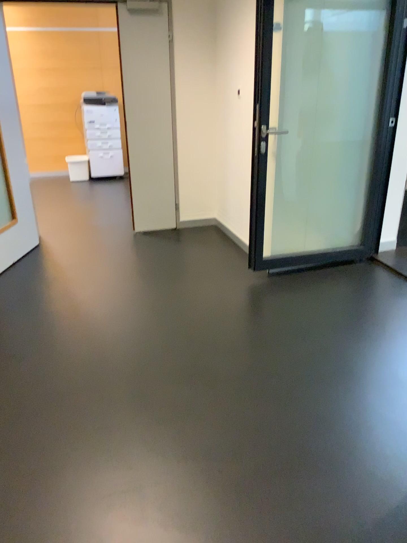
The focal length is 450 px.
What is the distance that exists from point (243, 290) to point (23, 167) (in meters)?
2.16

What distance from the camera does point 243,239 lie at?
13.1ft

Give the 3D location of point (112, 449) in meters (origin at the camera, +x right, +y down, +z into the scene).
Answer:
(-0.37, 0.76, 1.86)

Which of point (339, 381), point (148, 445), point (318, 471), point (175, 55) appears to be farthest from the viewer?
point (175, 55)

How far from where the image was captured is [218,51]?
160 inches

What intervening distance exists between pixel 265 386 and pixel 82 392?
90cm

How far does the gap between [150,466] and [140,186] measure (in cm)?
305

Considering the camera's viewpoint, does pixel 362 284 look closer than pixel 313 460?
No

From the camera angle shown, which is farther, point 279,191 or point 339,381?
point 279,191

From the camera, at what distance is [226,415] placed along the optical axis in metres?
2.02

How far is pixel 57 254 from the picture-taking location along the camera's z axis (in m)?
4.02

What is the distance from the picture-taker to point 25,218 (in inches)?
153

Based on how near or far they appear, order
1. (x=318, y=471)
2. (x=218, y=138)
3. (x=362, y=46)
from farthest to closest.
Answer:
(x=218, y=138), (x=362, y=46), (x=318, y=471)

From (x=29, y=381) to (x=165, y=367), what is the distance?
0.70 metres

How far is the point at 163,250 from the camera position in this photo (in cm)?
408

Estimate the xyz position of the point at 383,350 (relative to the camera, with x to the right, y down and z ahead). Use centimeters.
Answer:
(99, 46, 245)

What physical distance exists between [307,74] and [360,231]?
4.04 ft

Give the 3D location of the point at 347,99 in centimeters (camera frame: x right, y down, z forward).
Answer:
(100, -115, 311)

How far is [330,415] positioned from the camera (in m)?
2.00

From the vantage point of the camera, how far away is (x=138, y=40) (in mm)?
3889

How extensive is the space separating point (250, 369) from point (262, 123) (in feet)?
5.38

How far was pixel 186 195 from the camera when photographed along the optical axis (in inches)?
179

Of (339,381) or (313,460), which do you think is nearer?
(313,460)
